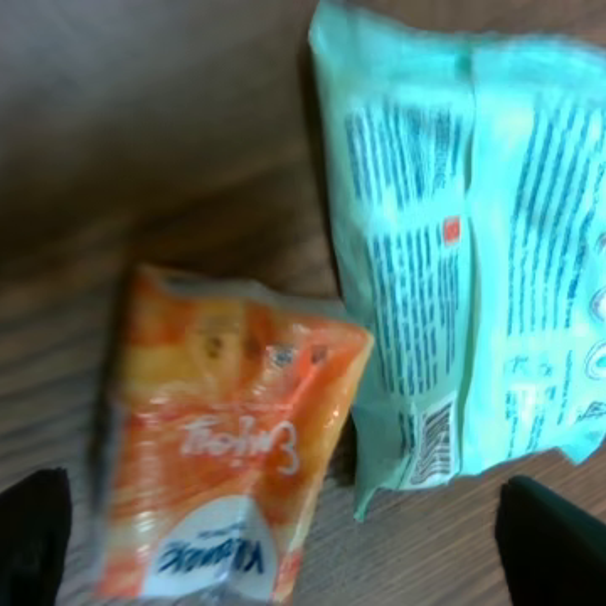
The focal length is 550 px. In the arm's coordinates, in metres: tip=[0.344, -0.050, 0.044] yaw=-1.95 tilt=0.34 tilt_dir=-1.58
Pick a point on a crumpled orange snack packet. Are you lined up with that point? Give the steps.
Crumpled orange snack packet: pixel (228, 445)
Going straight down, the gripper lands at: (247, 421)
Error right in the picture ≈ -0.004 m
Error up in the picture ≈ -0.006 m
Picture right, in the arm's axes = (cos(yaw), sin(yaw)) = (cos(-1.95), sin(-1.95)) = (-0.370, -0.929)
Picture up, in the arm's axes = (-sin(yaw), cos(yaw)) = (0.929, -0.370)
Move = error right × picture right + error up × picture up = -0.004 × (-0.370, -0.929) + (-0.006) × (0.929, -0.370) = (-0.004, 0.006) m
Target = tip + move = (0.344, -0.050) + (-0.004, 0.006) = (0.340, -0.044) m
Length of the move = √((-0.004)² + 0.006²) = 0.007 m
Lined up (within 0.02 m)? 0.007 < 0.02, so yes
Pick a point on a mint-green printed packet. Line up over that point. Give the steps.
Mint-green printed packet: pixel (478, 253)
Going straight down, the gripper lands at: (247, 421)
Error right in the picture ≈ 0.058 m
Error up in the picture ≈ 0.034 m
Picture right, in the arm's axes = (cos(yaw), sin(yaw)) = (cos(-1.95), sin(-1.95)) = (-0.370, -0.929)
Picture up, in the arm's axes = (-sin(yaw), cos(yaw)) = (0.929, -0.370)
Move = error right × picture right + error up × picture up = 0.058 × (-0.370, -0.929) + 0.034 × (0.929, -0.370) = (0.010, -0.066) m
Target = tip + move = (0.344, -0.050) + (0.010, -0.066) = (0.354, -0.116) m
Length of the move = √(0.010² + (-0.066)²) = 0.067 m
Lined up already (within 0.02 m)? 0.067 ≥ 0.02, so no
